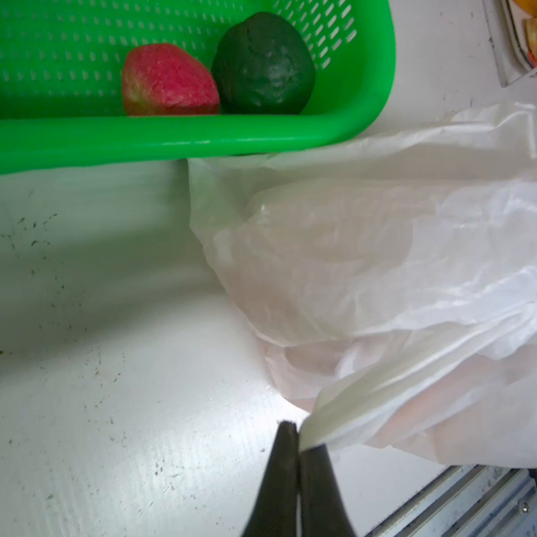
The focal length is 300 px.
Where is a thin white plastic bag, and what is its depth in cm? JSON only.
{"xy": [439, 267], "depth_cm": 9.2}
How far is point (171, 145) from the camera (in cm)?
12.5
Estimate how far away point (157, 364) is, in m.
0.196
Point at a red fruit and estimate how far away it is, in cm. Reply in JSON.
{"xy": [167, 83], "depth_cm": 16.0}
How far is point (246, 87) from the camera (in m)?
0.182
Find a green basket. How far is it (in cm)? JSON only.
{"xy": [15, 103], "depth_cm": 17.6}
